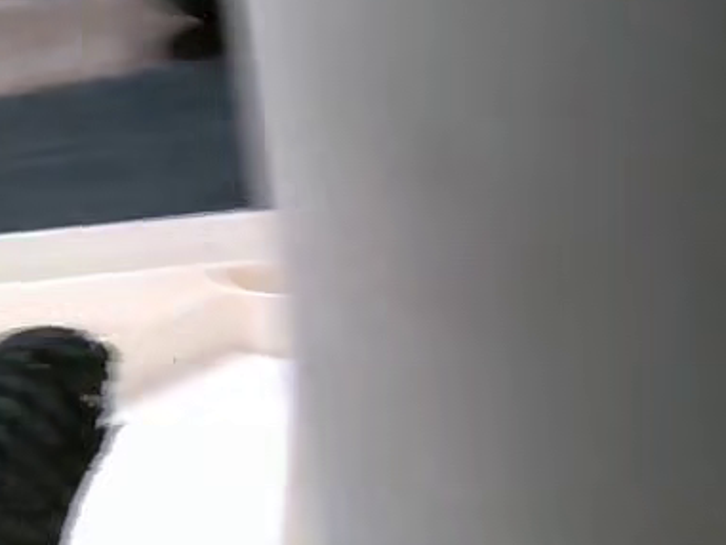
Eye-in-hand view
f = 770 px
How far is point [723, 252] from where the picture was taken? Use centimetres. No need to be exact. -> 7 centimetres
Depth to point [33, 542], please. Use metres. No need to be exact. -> 0.07 metres
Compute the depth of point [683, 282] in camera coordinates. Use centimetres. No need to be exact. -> 7 centimetres
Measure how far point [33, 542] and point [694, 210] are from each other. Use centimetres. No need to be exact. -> 6 centimetres
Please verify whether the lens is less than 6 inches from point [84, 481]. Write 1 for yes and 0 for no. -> 1
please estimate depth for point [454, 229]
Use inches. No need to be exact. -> 3 inches
